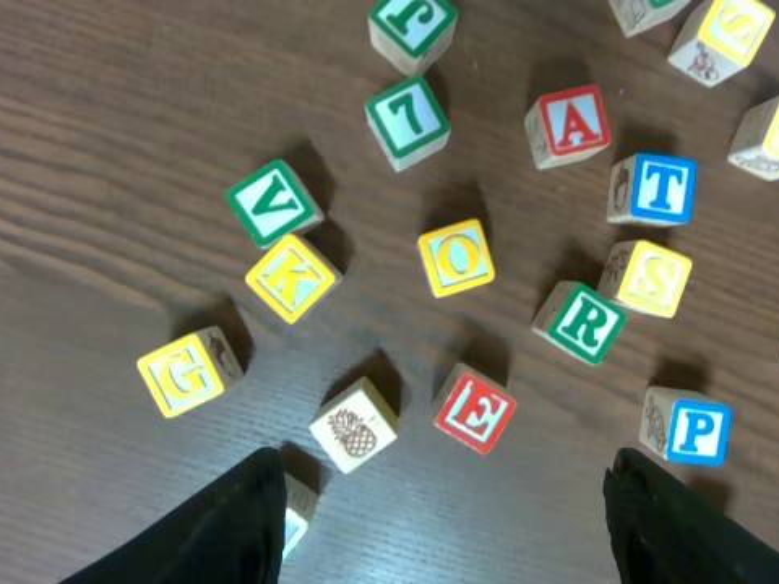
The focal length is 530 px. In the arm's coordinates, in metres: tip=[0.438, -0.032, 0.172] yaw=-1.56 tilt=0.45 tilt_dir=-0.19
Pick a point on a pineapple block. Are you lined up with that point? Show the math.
Pineapple block: at (352, 427)
Spot straight below the gripper: (405, 352)
Gap right in the picture ≈ -0.024 m
Gap up in the picture ≈ -0.031 m
Picture right, in the arm's axes = (cos(yaw), sin(yaw)) = (cos(-1.56), sin(-1.56)) = (0.011, -1.000)
Picture up, in the arm's axes = (-sin(yaw), cos(yaw)) = (1.000, 0.011)
Move = gap right · picture right + gap up · picture up = -0.024 · (0.011, -1.000) + (-0.031) · (1.000, 0.011) = (-0.031, 0.024) m
Target = tip + move = (0.438, -0.032) + (-0.031, 0.024) = (0.407, -0.008) m
Length of the move = √((-0.031)² + 0.024²) = 0.039 m
Lined up (within 0.02 m)? 0.039 ≥ 0.02, so no
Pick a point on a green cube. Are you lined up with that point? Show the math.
Green cube: at (270, 200)
Spot straight below the gripper: (405, 352)
Gap right in the picture ≈ -0.061 m
Gap up in the picture ≈ 0.072 m
Picture right, in the arm's axes = (cos(yaw), sin(yaw)) = (cos(-1.56), sin(-1.56)) = (0.011, -1.000)
Picture up, in the arm's axes = (-sin(yaw), cos(yaw)) = (1.000, 0.011)
Move = gap right · picture right + gap up · picture up = -0.061 · (0.011, -1.000) + 0.072 · (1.000, 0.011) = (0.071, 0.062) m
Target = tip + move = (0.438, -0.032) + (0.071, 0.062) = (0.509, 0.030) m
Length of the move = √(0.071² + 0.062²) = 0.094 m
Lined up (within 0.02 m)? 0.094 ≥ 0.02, so no
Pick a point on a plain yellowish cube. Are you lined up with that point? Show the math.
Plain yellowish cube: at (190, 370)
Spot straight below the gripper: (405, 352)
Gap right in the picture ≈ -0.097 m
Gap up in the picture ≈ -0.004 m
Picture right, in the arm's axes = (cos(yaw), sin(yaw)) = (cos(-1.56), sin(-1.56)) = (0.011, -1.000)
Picture up, in the arm's axes = (-sin(yaw), cos(yaw)) = (1.000, 0.011)
Move = gap right · picture right + gap up · picture up = -0.097 · (0.011, -1.000) + (-0.004) · (1.000, 0.011) = (-0.005, 0.097) m
Target = tip + move = (0.438, -0.032) + (-0.005, 0.097) = (0.433, 0.065) m
Length of the move = √((-0.005)² + 0.097²) = 0.097 m
Lined up (within 0.02 m)? 0.097 ≥ 0.02, so no
